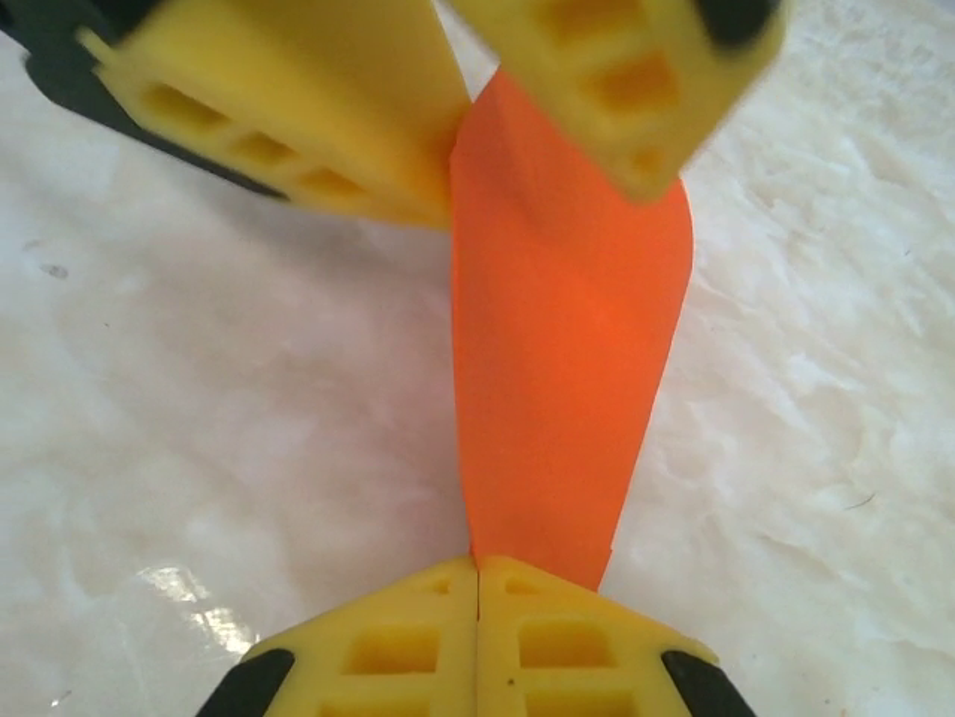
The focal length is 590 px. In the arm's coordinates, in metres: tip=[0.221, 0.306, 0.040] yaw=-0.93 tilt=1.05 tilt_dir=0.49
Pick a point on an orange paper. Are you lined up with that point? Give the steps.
Orange paper: at (555, 387)
Where the gripper would land, going straight down: (437, 623)
Offset right in the image ~ 0.020 m
Offset up in the image ~ 0.046 m
Image right, in the arm's axes = (cos(yaw), sin(yaw)) = (cos(-0.93), sin(-0.93)) = (0.598, -0.802)
Image up, in the arm's axes = (-sin(yaw), cos(yaw)) = (0.802, 0.598)
Move = offset right * image right + offset up * image up = 0.020 * (0.598, -0.802) + 0.046 * (0.802, 0.598) = (0.049, 0.011) m
Goal = tip + move = (0.221, 0.306) + (0.049, 0.011) = (0.270, 0.317) m
Length of the move = sqrt(0.049**2 + 0.011**2) = 0.050 m
Lined up (within 0.02 m)? 0.050 >= 0.02, so no
